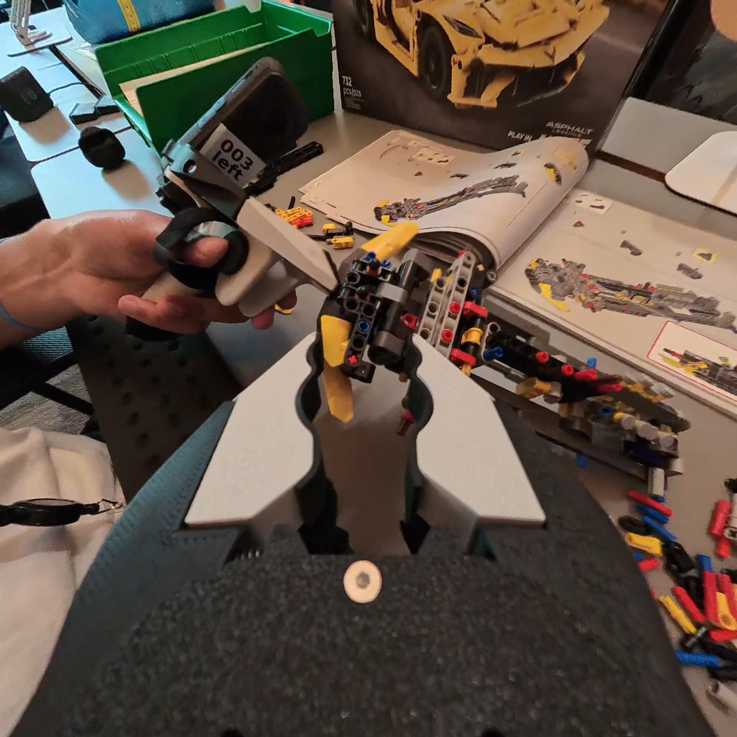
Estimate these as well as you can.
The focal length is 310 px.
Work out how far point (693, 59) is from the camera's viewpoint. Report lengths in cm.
163.7
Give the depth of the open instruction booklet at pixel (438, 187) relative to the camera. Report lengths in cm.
36.9
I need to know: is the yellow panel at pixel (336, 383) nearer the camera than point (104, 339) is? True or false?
True.
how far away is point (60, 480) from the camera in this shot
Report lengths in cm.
23.2
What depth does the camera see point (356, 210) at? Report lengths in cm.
37.1
